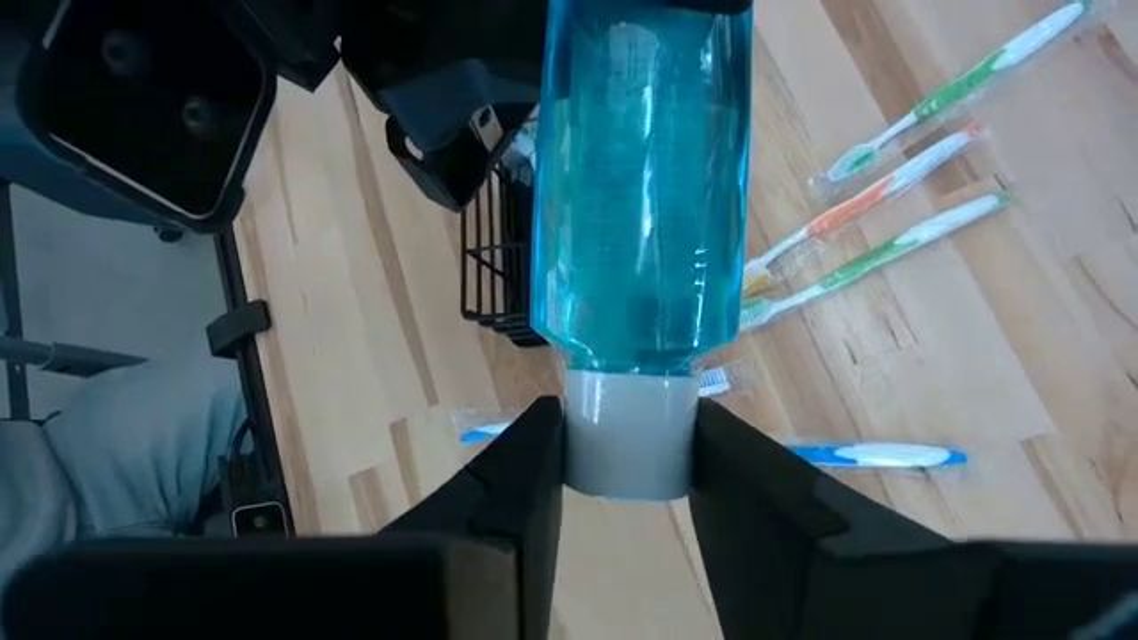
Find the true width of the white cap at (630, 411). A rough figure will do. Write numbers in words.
two centimetres

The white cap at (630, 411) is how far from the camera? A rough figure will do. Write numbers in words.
nine centimetres

